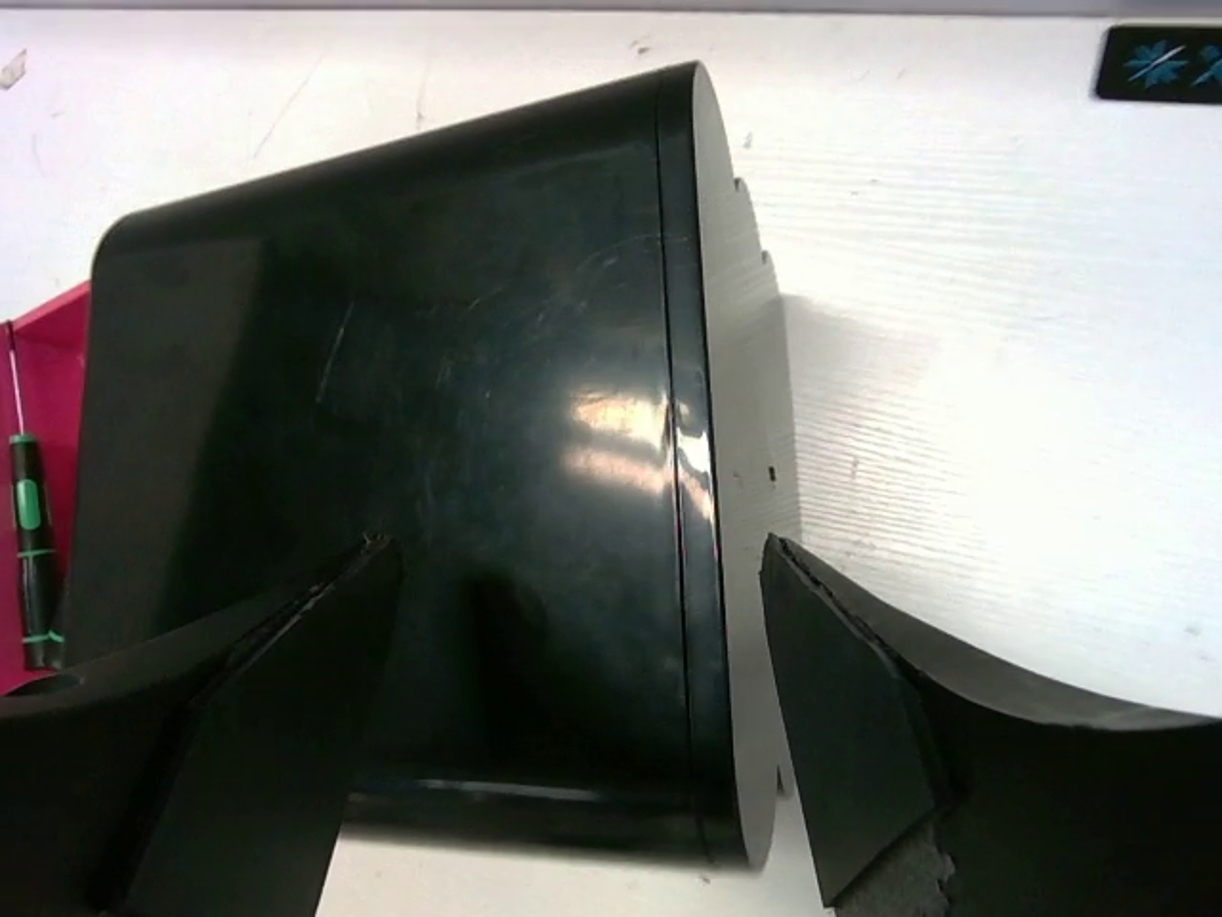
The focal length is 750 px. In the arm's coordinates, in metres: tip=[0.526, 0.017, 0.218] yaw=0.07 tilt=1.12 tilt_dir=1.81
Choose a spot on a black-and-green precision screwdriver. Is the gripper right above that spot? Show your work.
Black-and-green precision screwdriver: pixel (31, 507)
Going straight down, the gripper lands at: (594, 556)
Gap right in the picture ≈ -0.271 m
Gap up in the picture ≈ 0.030 m
Picture right, in the arm's axes = (cos(yaw), sin(yaw)) = (cos(0.07), sin(0.07)) = (0.998, 0.070)
Picture up, in the arm's axes = (-sin(yaw), cos(yaw)) = (-0.070, 0.998)
Move = gap right · picture right + gap up · picture up = -0.271 · (0.998, 0.070) + 0.030 · (-0.070, 0.998) = (-0.273, 0.011) m
Goal = tip + move = (0.526, 0.017) + (-0.273, 0.011) = (0.253, 0.028) m
Length of the move = √((-0.273)² + 0.011²) = 0.273 m
Lined up (within 0.02 m)? 0.273 ≥ 0.02, so no
